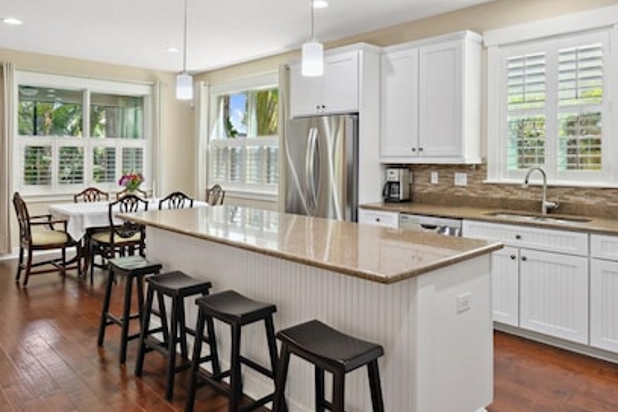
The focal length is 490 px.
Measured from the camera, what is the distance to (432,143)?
14.3 feet

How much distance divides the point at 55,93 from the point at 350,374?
6.10m

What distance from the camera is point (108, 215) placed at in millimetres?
5122

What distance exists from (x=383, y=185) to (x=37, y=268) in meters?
4.09

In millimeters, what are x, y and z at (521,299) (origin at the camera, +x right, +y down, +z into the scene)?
(1521, 660, 3530)

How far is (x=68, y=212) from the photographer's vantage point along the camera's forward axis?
200 inches

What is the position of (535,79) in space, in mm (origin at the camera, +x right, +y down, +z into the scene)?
(1832, -1029, 3910)

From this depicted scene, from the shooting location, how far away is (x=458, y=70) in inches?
162

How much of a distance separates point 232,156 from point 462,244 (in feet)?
17.4

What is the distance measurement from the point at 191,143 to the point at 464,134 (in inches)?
193

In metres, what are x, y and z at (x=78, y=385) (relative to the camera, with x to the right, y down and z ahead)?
(-1.33, 1.03, 2.84)

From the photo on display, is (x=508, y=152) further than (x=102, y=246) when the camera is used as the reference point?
No

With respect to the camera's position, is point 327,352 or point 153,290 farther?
point 153,290

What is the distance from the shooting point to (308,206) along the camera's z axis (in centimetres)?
508

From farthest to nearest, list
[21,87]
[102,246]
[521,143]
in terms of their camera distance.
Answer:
[21,87], [102,246], [521,143]

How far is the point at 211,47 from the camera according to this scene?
5.83 meters

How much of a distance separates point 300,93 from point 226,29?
103cm

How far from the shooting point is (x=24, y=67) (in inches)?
240

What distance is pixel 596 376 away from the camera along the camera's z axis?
3.00 metres

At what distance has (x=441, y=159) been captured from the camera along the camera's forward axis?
4.31 metres

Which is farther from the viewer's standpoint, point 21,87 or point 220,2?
point 21,87

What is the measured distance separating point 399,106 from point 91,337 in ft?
10.7

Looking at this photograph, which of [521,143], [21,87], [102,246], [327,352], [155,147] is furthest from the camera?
[155,147]
